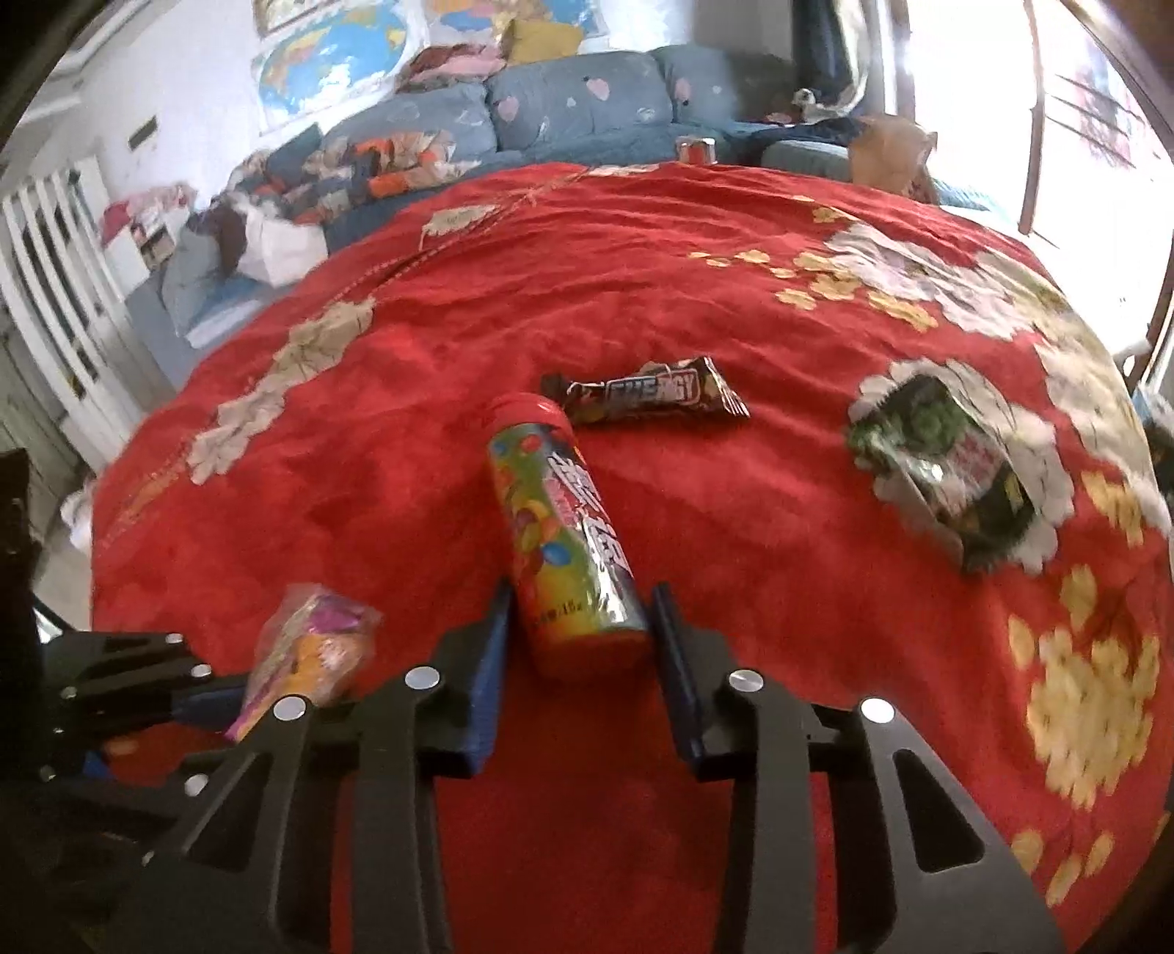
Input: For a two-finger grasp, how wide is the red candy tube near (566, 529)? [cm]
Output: 2.8 centimeters
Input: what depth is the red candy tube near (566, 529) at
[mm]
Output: 116 millimeters
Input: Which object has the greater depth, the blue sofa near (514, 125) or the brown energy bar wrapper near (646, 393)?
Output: the blue sofa
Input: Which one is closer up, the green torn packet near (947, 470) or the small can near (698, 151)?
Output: the green torn packet
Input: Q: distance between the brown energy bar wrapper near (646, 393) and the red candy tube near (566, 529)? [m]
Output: 0.072 meters
